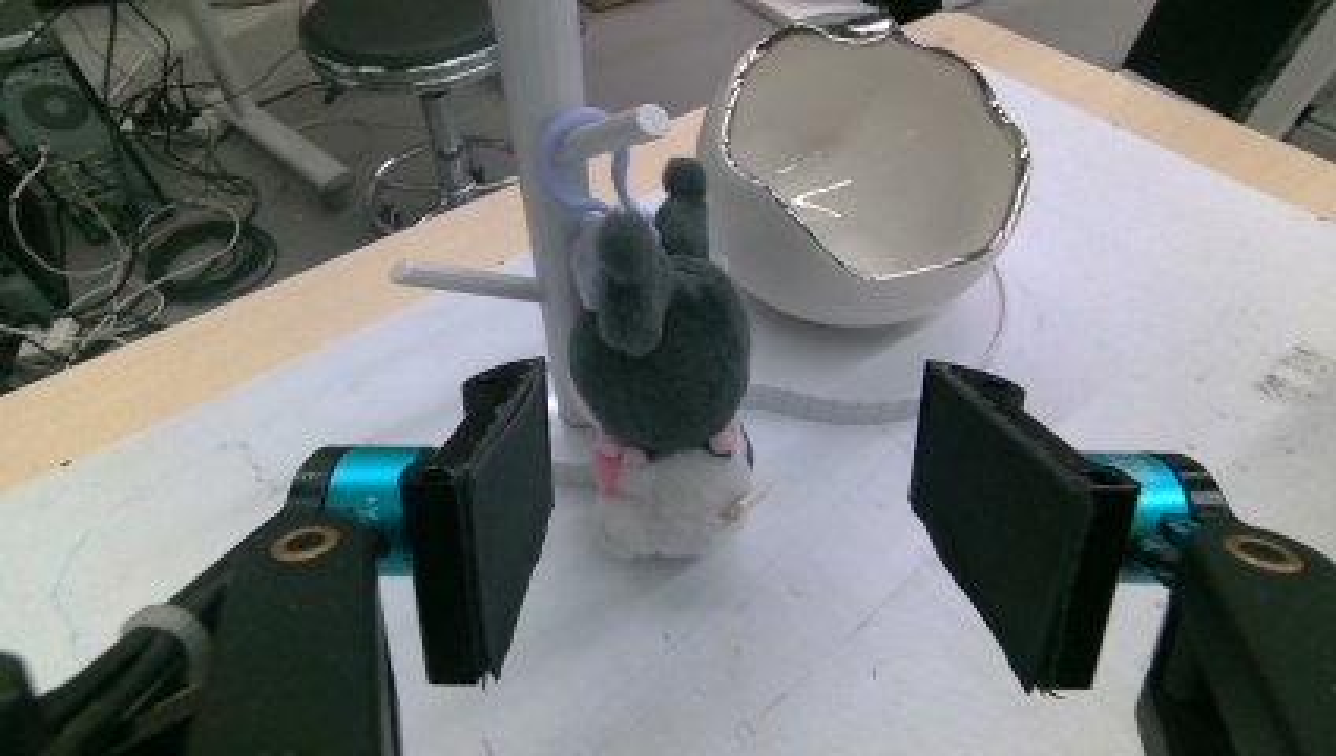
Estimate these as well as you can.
sensor-to-plush toy at (660, 338) distance: 19.0 cm
sensor-to-glossy white bowl at (864, 149) distance: 32.5 cm
the glossy white bowl at (864, 149) - width: 12.6 cm
